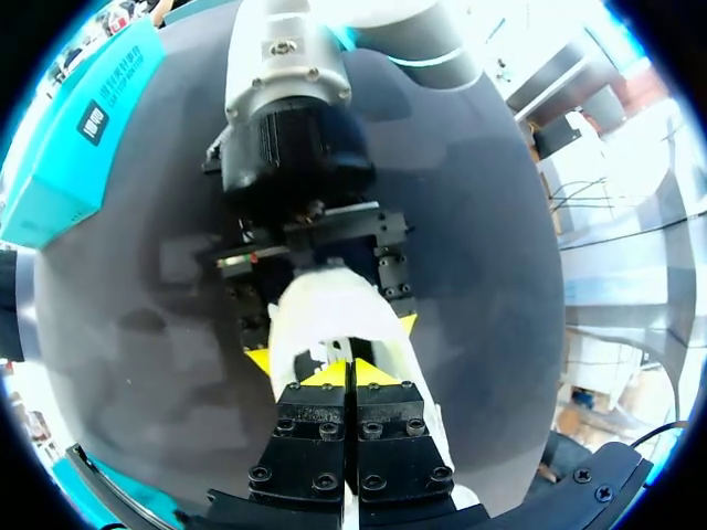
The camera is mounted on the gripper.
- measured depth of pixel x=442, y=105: 24.6cm
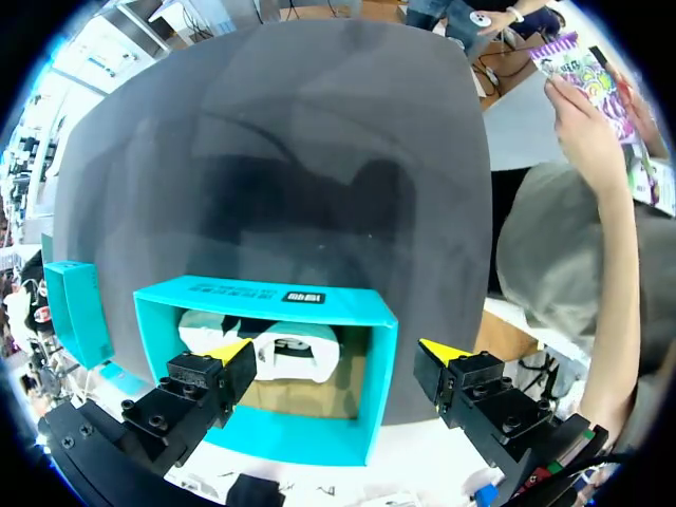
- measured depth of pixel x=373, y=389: 29.1cm
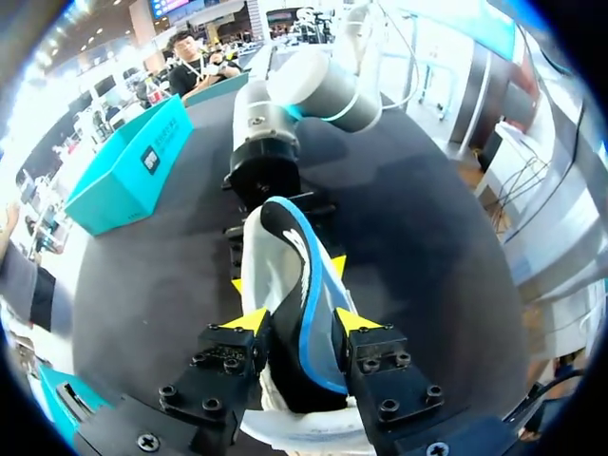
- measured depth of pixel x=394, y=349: 7.0cm
